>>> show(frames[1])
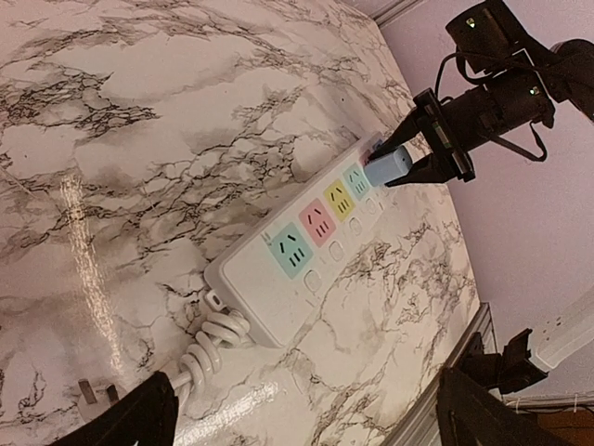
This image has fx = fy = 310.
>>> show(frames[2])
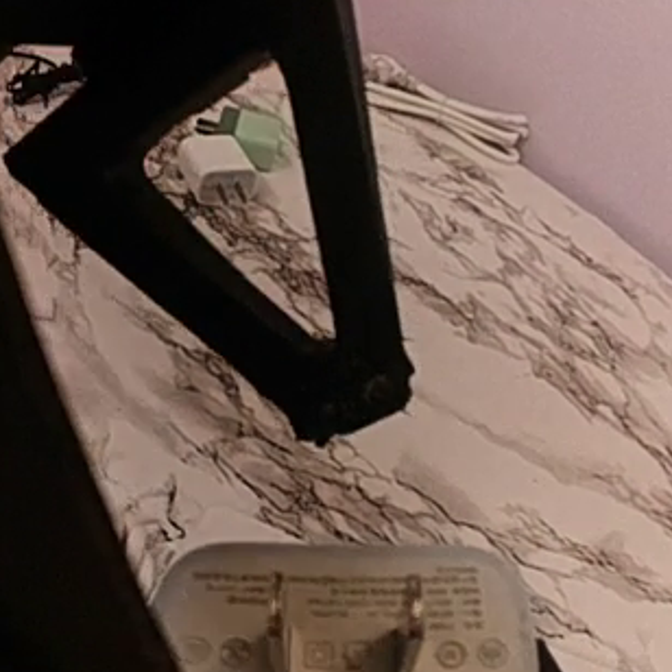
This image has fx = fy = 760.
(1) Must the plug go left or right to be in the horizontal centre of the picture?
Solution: right
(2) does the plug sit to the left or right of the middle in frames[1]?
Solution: right
